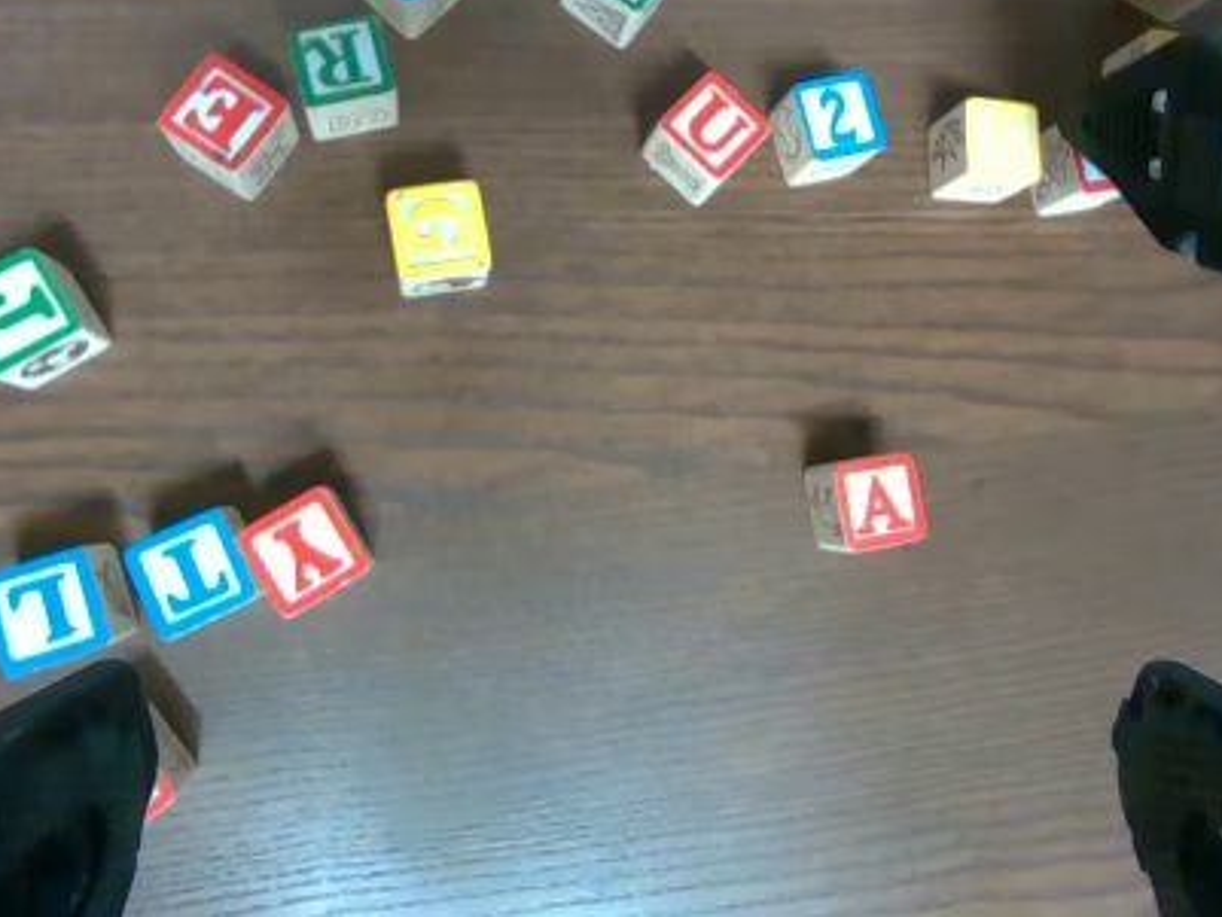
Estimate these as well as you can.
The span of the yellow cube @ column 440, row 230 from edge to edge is 2.9 centimetres.
